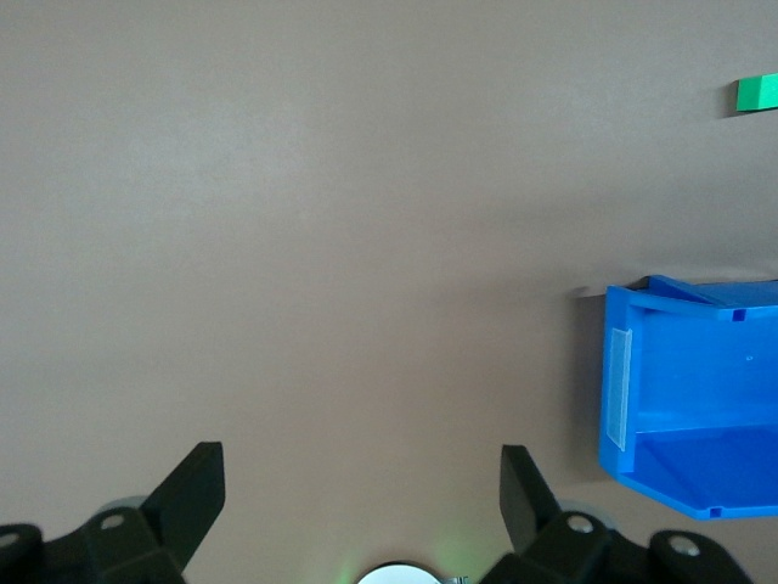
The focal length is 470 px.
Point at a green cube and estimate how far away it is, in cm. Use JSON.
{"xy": [755, 94], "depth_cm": 55.0}
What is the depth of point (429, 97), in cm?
55.9
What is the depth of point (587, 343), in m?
0.625
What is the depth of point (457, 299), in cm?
61.1
